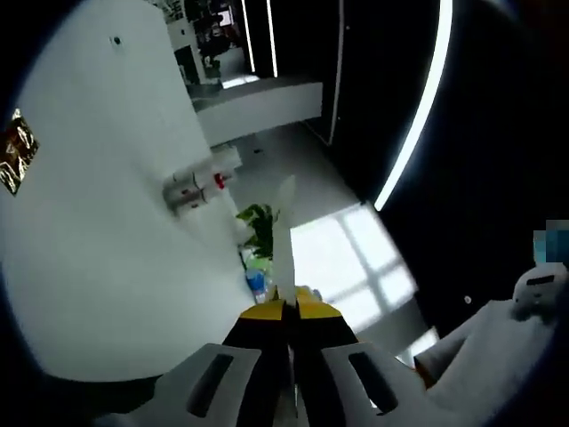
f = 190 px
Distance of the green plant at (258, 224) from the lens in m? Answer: 1.16
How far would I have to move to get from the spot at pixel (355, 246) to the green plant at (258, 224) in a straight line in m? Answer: 1.93
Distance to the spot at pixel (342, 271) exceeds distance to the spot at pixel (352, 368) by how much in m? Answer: 2.41
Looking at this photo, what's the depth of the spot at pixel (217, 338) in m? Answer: 0.33
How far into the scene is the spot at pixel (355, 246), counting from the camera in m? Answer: 2.63
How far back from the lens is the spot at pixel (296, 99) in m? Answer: 2.68
